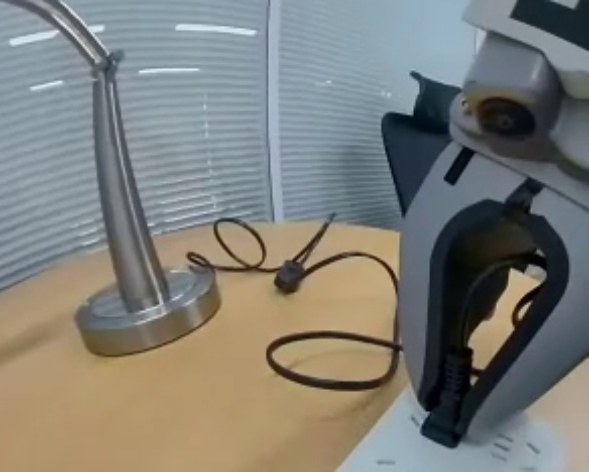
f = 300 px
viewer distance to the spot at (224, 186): 86.4 cm
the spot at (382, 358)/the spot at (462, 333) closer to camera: the spot at (462, 333)
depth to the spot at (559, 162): 7.9 cm
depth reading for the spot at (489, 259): 11.9 cm
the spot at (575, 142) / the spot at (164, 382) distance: 26.8 cm
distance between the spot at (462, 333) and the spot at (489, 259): 3.7 cm
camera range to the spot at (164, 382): 21.3 cm
